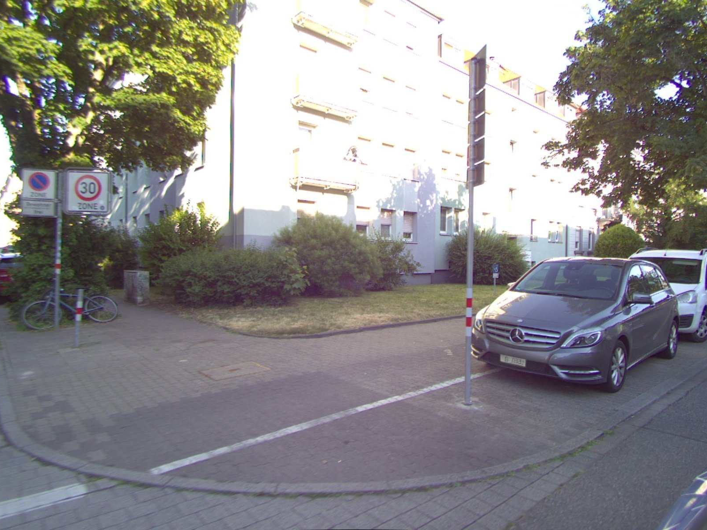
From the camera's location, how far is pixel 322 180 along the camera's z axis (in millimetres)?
15733

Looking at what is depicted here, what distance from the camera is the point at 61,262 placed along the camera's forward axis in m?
10.2

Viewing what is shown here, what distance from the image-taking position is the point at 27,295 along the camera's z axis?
10.0 meters

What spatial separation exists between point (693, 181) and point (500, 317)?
7925 mm

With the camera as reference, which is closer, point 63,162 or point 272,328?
point 272,328

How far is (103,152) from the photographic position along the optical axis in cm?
1364

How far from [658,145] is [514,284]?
6.09 meters

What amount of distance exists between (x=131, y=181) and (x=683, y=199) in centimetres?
3610

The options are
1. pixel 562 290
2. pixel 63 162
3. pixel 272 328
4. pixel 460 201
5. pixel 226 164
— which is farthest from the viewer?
pixel 460 201

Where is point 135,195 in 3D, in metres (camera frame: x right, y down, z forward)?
(-12.18, -3.72, 24.59)

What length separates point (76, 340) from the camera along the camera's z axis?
7.23 meters

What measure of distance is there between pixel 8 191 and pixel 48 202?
131 cm

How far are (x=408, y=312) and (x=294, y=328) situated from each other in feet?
10.5

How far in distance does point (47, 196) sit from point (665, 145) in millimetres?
13914

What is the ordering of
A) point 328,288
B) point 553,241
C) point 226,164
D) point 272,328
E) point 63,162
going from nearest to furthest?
point 272,328 < point 63,162 < point 328,288 < point 226,164 < point 553,241

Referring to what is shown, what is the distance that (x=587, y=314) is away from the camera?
5.09m

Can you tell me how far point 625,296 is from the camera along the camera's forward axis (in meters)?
5.45

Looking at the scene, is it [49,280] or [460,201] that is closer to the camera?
[49,280]

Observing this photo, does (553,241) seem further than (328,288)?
Yes

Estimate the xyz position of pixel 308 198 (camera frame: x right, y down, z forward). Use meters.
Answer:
(-1.64, -2.37, 16.13)

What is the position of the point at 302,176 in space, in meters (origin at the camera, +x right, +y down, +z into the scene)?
(-1.77, -2.93, 15.16)

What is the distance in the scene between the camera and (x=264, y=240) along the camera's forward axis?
14949mm

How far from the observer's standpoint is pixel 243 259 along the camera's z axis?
1102 centimetres
